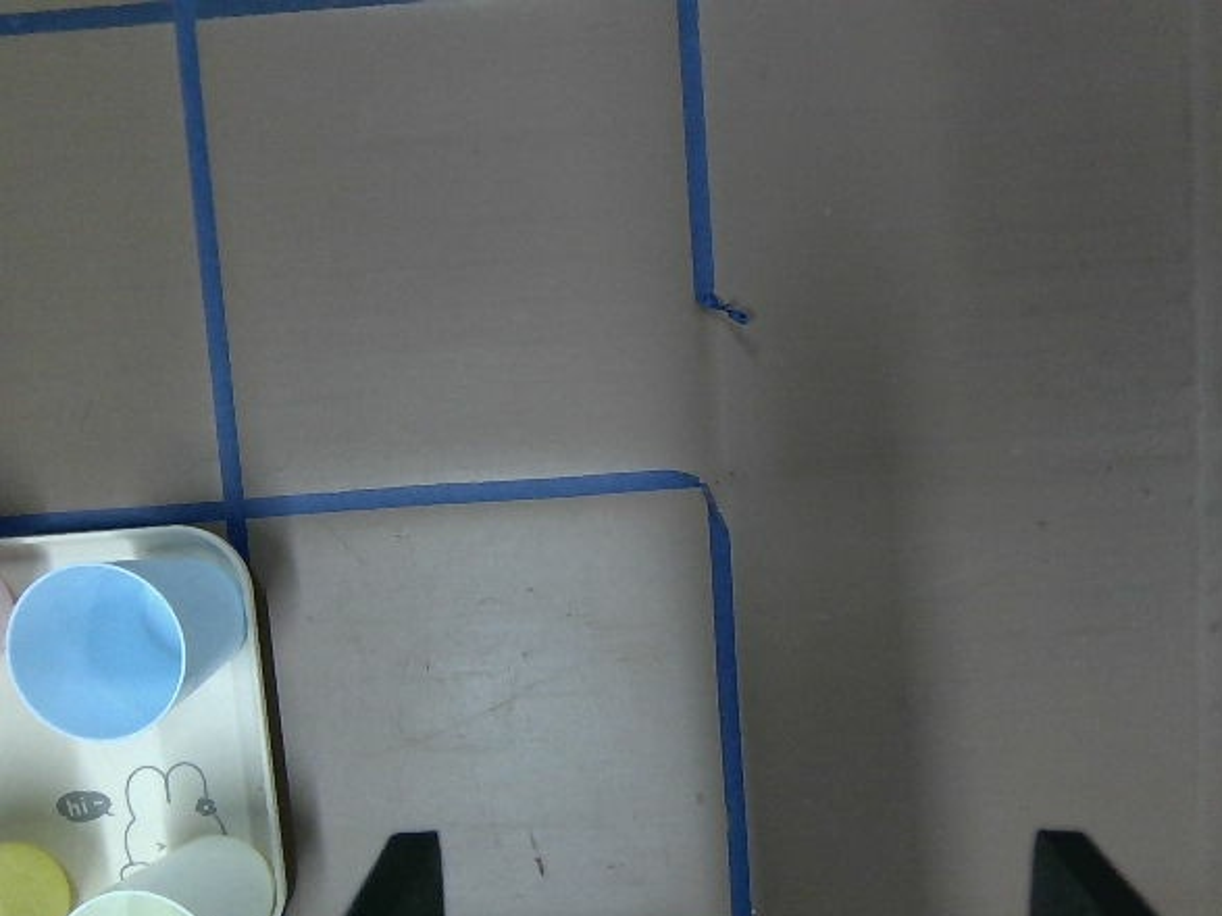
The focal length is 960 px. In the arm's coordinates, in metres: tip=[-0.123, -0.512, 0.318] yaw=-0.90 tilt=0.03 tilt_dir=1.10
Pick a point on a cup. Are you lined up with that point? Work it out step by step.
Cup: pixel (113, 640)
Going straight down, the gripper lands at: (705, 569)
Offset right in the image ≈ -0.282 m
Offset up in the image ≈ -0.028 m
Image right, in the arm's axes = (cos(yaw), sin(yaw)) = (cos(-0.90), sin(-0.90)) = (0.622, -0.783)
Image up, in the arm's axes = (-sin(yaw), cos(yaw)) = (0.783, 0.622)
Move = offset right × image right + offset up × image up = -0.282 × (0.622, -0.783) + (-0.028) × (0.783, 0.622) = (-0.197, 0.203) m
New position = tip + move = (-0.123, -0.512) + (-0.197, 0.203) = (-0.320, -0.309) m
Length of the move = √((-0.197)² + 0.203²) = 0.283 m
Lined up (within 0.02 m)? 0.283 ≥ 0.02, so no
